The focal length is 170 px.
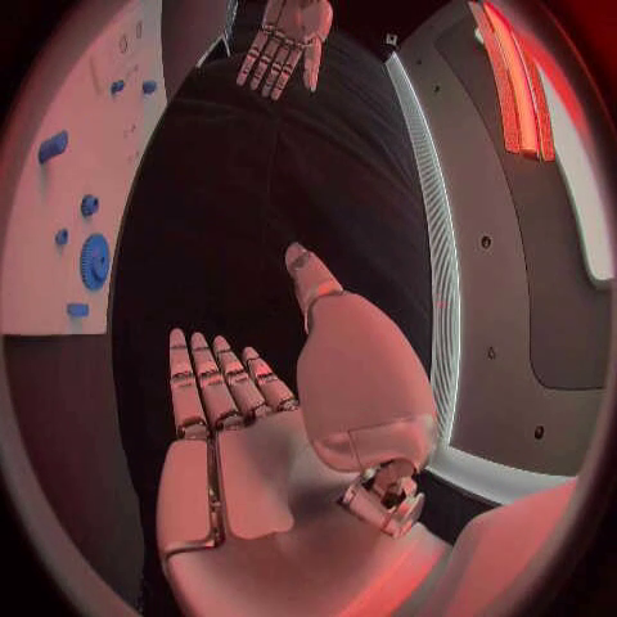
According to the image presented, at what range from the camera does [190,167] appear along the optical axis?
0.495 meters

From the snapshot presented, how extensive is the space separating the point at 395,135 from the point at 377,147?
15.70 inches

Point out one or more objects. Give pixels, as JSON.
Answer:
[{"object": "board", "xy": [52, 278]}, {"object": "gear", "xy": [94, 260]}]

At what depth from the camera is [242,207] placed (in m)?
0.587

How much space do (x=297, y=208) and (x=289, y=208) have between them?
1.36 inches

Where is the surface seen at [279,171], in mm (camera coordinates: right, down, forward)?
(-108, -470, 654)

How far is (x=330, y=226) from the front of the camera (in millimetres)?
739

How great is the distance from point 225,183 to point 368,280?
0.715 meters

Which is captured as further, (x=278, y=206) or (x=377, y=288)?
(x=377, y=288)

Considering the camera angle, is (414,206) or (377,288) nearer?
(377,288)

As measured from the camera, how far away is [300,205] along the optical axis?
2.249ft

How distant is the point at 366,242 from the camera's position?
81.7 cm

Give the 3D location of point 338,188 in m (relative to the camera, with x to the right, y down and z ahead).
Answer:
(0.168, -0.475, 0.772)

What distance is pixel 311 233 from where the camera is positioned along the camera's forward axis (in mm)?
700

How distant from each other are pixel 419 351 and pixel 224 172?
1298 millimetres

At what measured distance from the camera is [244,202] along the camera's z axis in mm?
591

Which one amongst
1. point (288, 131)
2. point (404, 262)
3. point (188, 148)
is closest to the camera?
point (188, 148)

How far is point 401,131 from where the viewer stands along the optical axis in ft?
3.683
